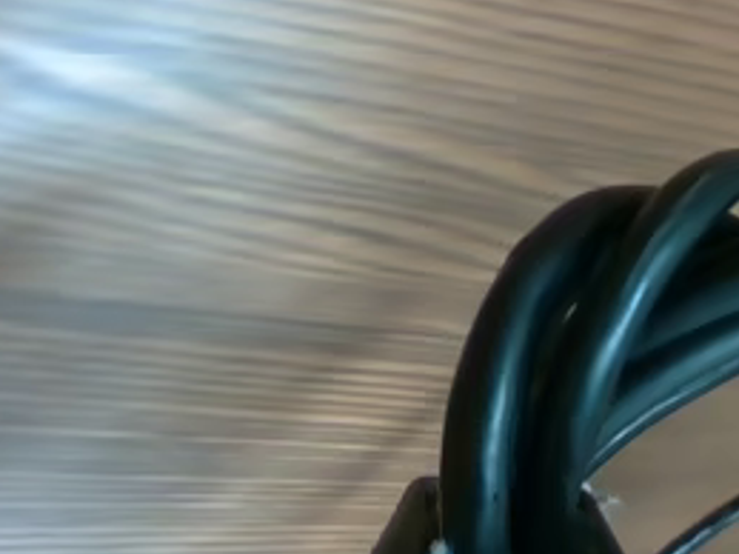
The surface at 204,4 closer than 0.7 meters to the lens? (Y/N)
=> Y
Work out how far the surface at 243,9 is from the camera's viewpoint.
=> 30.7 centimeters
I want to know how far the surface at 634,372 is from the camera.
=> 8.7 centimeters
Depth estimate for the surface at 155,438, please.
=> 31.5 centimeters
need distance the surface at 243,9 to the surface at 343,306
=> 10.7 centimeters
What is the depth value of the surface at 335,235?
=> 33.1 centimeters
